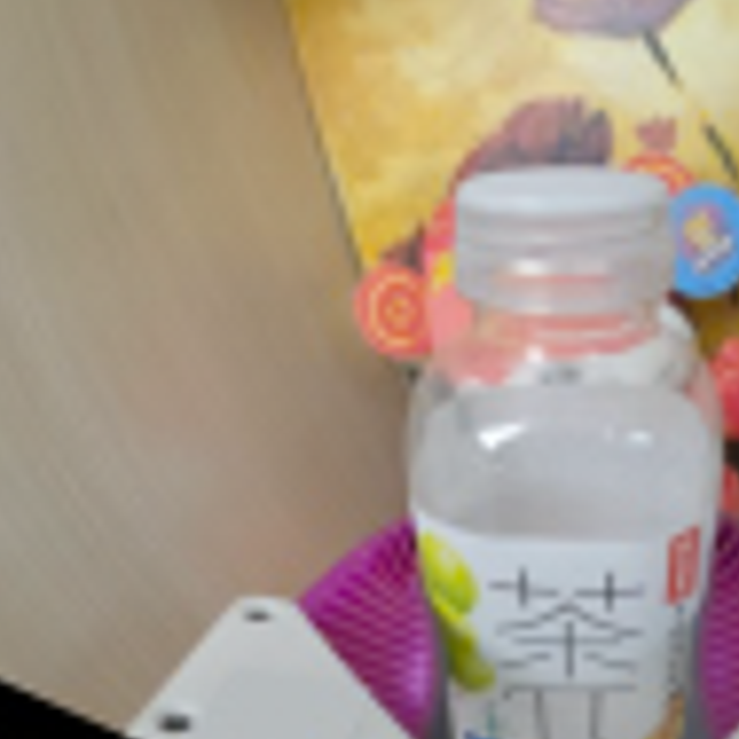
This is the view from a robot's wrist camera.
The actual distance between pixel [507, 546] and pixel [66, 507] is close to 18.6 cm.
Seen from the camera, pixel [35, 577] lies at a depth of 20.9 cm.
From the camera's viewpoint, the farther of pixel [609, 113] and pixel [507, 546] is pixel [609, 113].
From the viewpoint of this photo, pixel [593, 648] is 10.5 cm away.
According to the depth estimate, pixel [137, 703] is 22.3 cm from the camera.
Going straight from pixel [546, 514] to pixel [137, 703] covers 20.3 cm.
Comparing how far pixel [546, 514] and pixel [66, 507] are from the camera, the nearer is pixel [546, 514].
